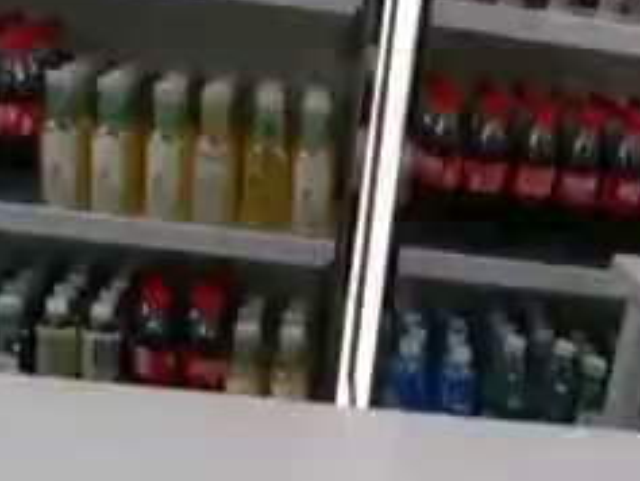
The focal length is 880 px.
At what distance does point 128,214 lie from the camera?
1.308 meters

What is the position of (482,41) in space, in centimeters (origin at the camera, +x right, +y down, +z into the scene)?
(27.9, -33.5, 153.6)

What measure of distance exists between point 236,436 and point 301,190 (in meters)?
0.796

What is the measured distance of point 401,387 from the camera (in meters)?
1.343

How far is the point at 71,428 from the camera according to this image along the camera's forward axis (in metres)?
0.513

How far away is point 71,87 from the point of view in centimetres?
129.2

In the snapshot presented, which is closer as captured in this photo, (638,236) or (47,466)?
(47,466)

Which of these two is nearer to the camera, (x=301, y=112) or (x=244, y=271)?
(x=301, y=112)

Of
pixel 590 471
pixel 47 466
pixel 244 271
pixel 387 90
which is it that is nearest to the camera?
pixel 47 466

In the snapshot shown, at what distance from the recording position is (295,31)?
158.8 centimetres

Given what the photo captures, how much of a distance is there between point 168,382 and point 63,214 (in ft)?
0.947

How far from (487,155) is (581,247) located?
20.7cm

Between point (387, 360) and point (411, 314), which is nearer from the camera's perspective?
point (387, 360)

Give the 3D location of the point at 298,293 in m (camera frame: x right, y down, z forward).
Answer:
(-0.034, 0.090, 1.483)

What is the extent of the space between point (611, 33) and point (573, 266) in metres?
0.333

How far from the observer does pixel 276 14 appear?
62.33 inches

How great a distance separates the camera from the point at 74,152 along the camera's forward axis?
1.289m

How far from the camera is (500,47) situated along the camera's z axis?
154.2 cm

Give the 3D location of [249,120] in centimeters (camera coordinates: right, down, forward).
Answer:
(-9.9, -17.1, 132.4)

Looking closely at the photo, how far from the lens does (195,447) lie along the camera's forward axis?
1.656ft

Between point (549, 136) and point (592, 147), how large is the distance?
0.067 m

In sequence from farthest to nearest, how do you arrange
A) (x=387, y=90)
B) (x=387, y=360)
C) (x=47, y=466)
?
(x=387, y=360) > (x=387, y=90) > (x=47, y=466)

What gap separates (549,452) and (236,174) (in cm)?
82.7
